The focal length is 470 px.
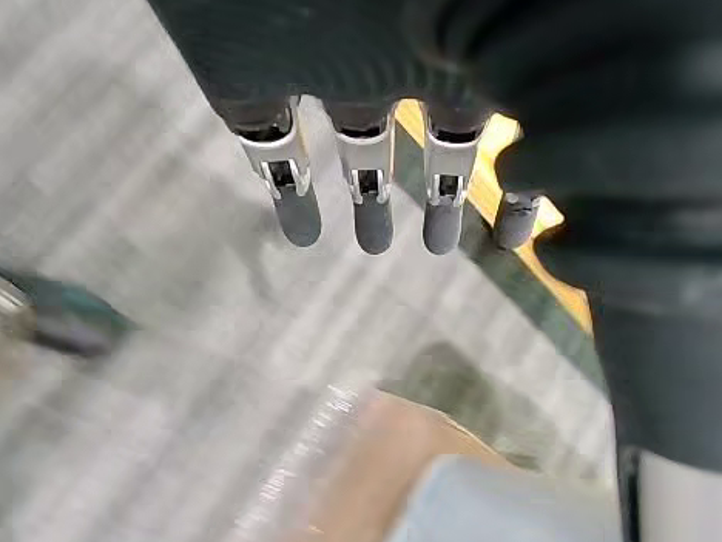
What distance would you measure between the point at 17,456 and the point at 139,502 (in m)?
0.120

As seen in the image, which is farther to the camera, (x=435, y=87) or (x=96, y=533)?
(x=96, y=533)

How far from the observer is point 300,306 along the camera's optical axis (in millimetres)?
588

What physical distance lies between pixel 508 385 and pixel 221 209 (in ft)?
1.557

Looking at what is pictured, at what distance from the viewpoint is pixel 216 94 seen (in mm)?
98

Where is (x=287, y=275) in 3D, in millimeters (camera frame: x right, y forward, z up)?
(-87, 586, -7)

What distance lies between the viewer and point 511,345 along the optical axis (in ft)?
2.301

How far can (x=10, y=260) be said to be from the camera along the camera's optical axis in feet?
1.617

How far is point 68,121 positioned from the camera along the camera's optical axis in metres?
0.522

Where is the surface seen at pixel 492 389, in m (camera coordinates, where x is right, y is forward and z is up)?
(0.202, 0.685, -0.182)

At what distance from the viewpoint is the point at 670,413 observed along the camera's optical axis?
1.80 inches

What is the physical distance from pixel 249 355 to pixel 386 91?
51.5cm

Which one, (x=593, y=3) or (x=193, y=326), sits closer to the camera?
(x=593, y=3)

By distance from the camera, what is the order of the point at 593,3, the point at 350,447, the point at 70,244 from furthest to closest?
1. the point at 350,447
2. the point at 70,244
3. the point at 593,3

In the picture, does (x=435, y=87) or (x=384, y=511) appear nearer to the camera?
(x=435, y=87)

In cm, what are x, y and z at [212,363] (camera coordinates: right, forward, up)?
(-16.7, 54.8, -10.6)

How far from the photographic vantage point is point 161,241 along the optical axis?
1.774ft

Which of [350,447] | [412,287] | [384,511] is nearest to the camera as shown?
[384,511]

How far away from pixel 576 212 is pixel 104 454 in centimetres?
57.3

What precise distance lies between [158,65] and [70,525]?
48.4 cm

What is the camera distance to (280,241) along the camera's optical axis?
587 mm

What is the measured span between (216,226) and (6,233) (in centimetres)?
18.4

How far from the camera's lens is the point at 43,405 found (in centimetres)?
49.2
